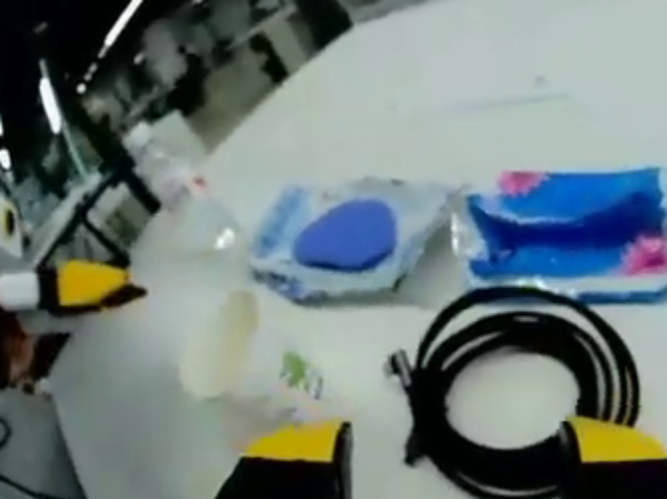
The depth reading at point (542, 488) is 0.15 m.
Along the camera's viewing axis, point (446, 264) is 0.29 m out.
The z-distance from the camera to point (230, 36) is 4.29 m.
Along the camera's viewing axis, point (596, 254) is 0.21 m out.
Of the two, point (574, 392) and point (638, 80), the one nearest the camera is point (574, 392).
